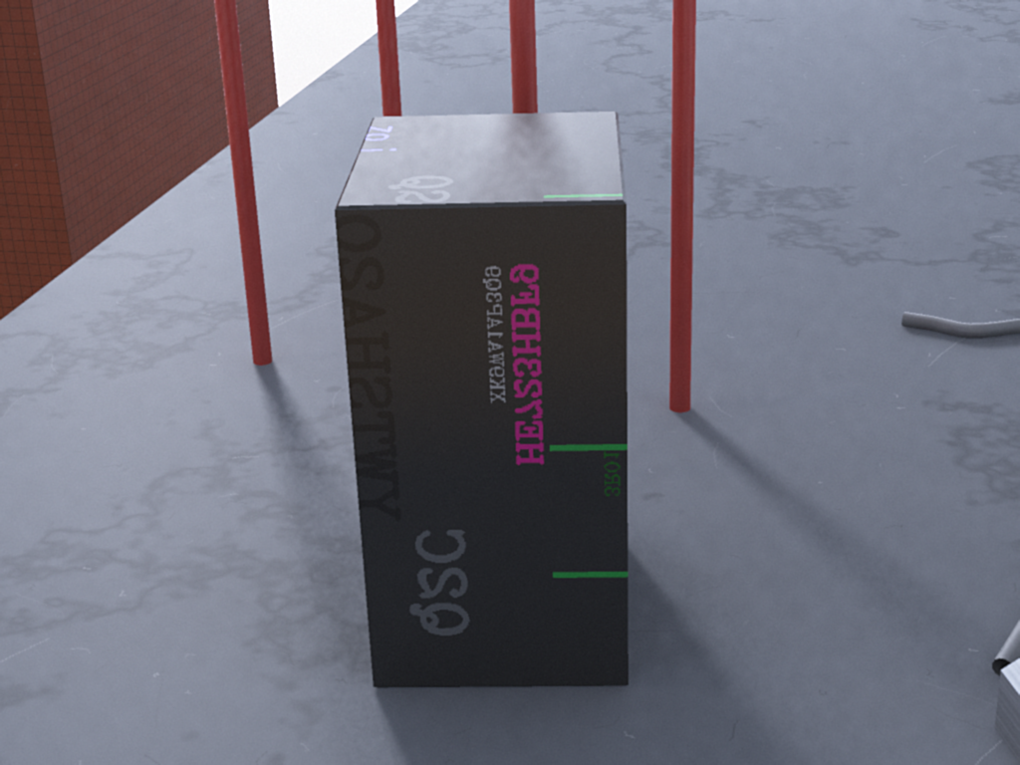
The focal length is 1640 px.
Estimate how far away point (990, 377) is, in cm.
56.9
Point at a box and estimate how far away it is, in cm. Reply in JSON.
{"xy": [490, 396], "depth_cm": 37.6}
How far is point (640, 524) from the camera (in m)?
0.483
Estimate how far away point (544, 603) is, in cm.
39.9
